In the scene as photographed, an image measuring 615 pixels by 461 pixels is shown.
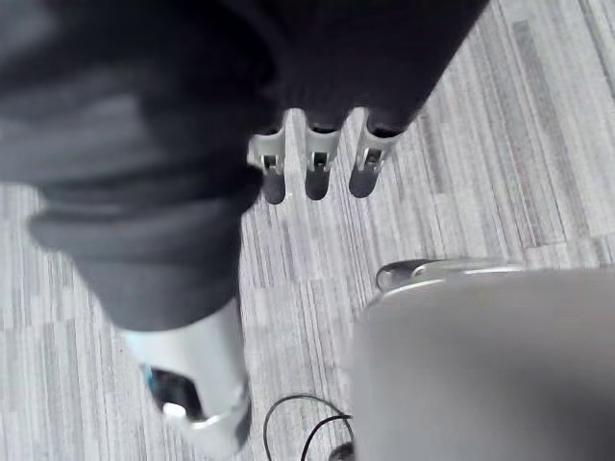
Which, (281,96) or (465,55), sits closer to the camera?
(281,96)

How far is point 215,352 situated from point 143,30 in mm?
60

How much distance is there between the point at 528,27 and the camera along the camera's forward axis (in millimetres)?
561

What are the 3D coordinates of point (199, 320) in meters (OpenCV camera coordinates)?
(-0.021, 0.017, 0.061)

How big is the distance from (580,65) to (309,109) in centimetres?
75.3

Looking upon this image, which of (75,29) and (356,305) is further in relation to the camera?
(356,305)

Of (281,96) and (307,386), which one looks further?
(307,386)

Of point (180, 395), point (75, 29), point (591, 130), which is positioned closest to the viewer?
point (75, 29)

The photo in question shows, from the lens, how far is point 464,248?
545mm

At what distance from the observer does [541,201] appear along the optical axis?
528 millimetres

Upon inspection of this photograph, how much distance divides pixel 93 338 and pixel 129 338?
2.795 feet

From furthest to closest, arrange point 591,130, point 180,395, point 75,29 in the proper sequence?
point 591,130 → point 180,395 → point 75,29

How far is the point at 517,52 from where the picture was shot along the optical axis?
1.836 feet

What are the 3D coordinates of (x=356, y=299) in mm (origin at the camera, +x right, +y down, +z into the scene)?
(111, 118, 582)

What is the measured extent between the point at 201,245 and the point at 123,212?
14mm

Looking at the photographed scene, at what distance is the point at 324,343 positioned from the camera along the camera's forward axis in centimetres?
58.9

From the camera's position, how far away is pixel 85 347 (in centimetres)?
72.8

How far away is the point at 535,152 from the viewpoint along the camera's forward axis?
537 millimetres

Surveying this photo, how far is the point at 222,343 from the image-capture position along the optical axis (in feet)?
0.22

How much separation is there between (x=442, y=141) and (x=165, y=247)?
0.63m

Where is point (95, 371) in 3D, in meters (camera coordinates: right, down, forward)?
(-0.509, 0.324, 0.711)

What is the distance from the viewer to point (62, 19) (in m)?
0.04

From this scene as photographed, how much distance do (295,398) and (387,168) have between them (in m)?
0.51
